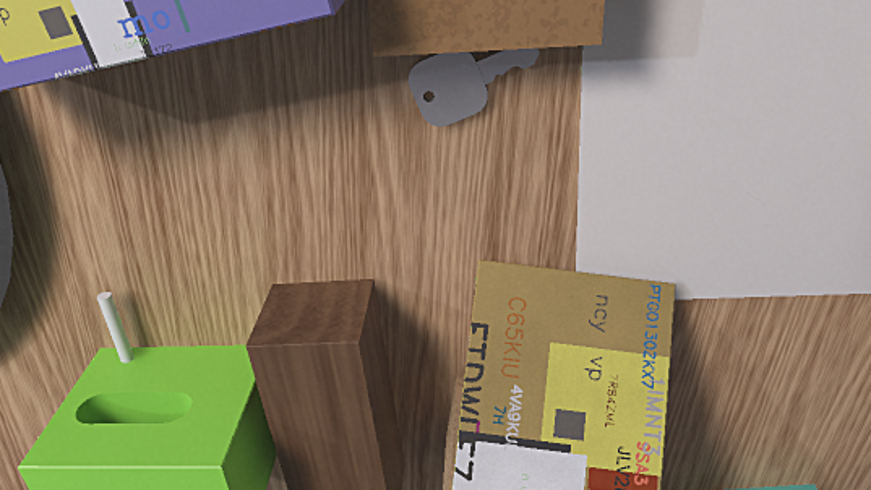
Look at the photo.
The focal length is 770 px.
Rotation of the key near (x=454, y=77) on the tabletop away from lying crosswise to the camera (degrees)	24°
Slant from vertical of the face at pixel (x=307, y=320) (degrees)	0°
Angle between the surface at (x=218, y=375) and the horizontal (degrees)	90°
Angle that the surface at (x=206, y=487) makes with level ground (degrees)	0°
